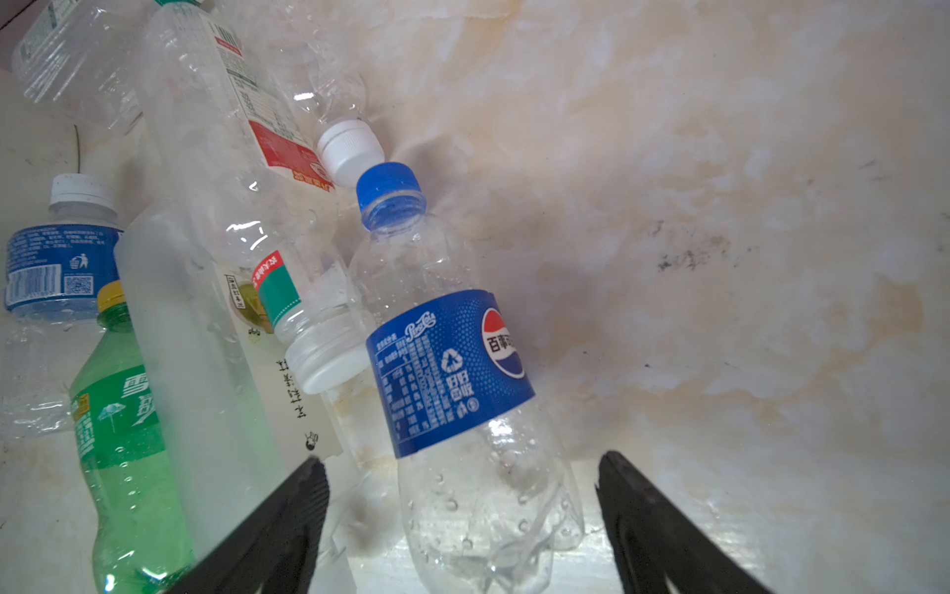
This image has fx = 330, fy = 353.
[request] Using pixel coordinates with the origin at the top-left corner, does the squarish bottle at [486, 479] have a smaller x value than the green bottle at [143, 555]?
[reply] no
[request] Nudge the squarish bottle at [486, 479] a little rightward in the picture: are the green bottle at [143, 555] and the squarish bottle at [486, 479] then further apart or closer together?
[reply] further apart
